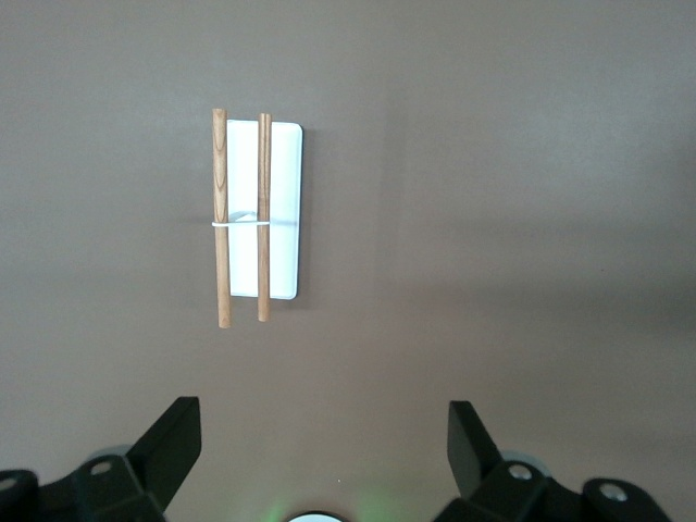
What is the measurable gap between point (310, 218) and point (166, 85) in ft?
0.844

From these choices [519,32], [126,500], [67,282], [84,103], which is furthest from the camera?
[67,282]

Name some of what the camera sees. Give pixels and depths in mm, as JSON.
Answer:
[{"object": "rack", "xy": [260, 212], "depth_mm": 483}]

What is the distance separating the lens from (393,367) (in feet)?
2.056

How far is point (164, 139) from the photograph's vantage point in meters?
0.569

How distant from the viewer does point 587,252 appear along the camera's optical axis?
57.8cm

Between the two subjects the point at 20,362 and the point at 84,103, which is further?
the point at 20,362

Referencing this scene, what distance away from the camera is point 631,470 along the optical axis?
2.119 ft

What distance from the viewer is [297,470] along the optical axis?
2.207ft

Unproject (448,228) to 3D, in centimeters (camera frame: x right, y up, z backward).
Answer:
(13.3, 5.0, -57.9)

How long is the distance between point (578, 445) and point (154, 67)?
0.814m

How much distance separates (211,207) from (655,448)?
0.751 metres

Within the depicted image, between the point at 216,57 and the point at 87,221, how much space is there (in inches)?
11.63

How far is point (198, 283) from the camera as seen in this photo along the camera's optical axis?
2.008ft

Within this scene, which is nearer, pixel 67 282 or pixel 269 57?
pixel 269 57

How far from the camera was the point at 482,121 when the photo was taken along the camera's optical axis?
1.795 ft

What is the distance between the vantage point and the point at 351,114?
552 mm

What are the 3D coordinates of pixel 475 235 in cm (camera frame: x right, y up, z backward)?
(17.1, 4.2, -57.9)
